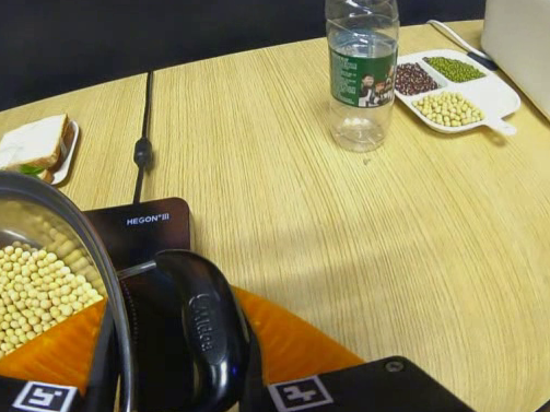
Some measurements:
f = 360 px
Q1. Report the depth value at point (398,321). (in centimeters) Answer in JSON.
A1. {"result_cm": 23.4}

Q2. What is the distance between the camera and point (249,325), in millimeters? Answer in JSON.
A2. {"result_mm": 119}

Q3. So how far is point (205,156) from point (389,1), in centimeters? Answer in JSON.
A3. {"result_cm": 25.0}

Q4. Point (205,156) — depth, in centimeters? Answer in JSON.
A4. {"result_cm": 36.1}

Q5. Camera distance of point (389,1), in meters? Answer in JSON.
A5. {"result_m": 0.221}

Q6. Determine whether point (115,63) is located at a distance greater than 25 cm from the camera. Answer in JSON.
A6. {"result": true}

